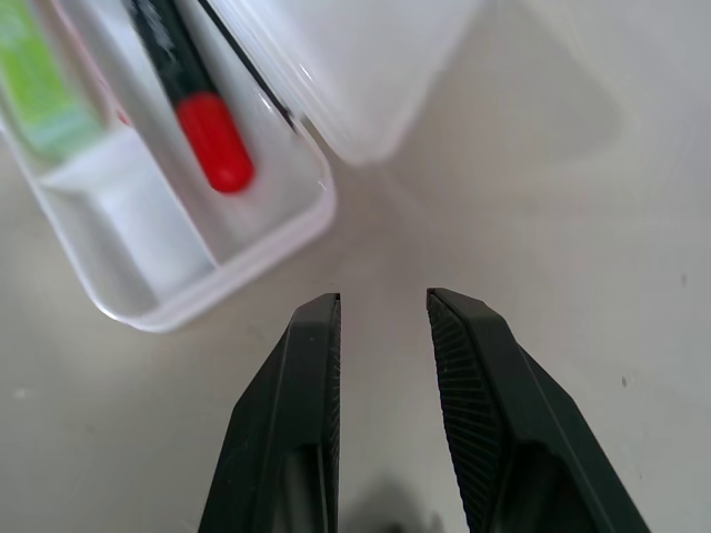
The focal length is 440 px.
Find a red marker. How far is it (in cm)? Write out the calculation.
Location: (203, 113)
Edges: (171, 101), (212, 82)
Size in pixels = √((212 - 171)² + (101 - 82)²) = 45 px
Real size ≈ 1.6 cm
Depth = focal length · real size / size in pixels = 440 · 1.6 / 45 = 15.6 cm
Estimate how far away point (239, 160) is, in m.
0.16
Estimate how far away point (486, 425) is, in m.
0.06
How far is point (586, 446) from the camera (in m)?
0.06
